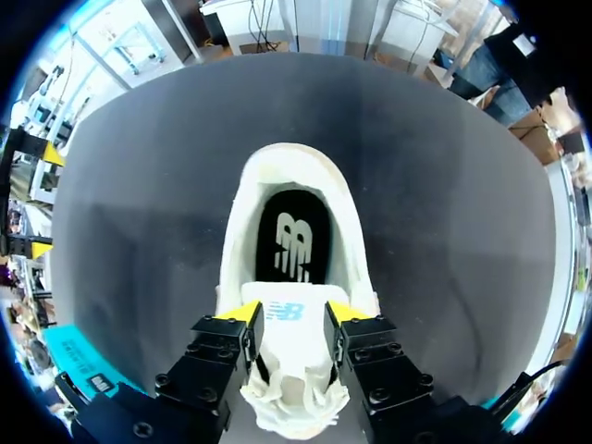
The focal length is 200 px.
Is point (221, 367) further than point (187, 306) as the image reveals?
No

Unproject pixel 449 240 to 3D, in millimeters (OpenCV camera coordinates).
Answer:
(190, 18, 185)

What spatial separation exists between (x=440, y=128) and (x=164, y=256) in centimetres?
42.4

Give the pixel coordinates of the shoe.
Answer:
(239, 232)

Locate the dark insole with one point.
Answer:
(293,242)

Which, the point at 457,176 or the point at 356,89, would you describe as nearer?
the point at 457,176

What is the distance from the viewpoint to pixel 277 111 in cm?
21.9

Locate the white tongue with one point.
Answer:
[289,347]

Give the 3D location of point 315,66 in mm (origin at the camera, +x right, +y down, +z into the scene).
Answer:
(33, -248, 227)

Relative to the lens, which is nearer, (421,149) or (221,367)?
(221,367)

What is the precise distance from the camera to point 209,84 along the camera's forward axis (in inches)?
9.32

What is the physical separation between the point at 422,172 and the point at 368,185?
7.9 centimetres

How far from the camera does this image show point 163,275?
0.204m

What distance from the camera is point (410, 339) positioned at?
0.175 metres

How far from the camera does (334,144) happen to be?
20.8 cm

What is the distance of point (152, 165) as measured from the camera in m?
0.224

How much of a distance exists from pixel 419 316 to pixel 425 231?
101mm

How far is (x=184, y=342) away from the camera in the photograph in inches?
7.55

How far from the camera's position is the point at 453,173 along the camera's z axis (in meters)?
0.194

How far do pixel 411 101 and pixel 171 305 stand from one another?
0.440m
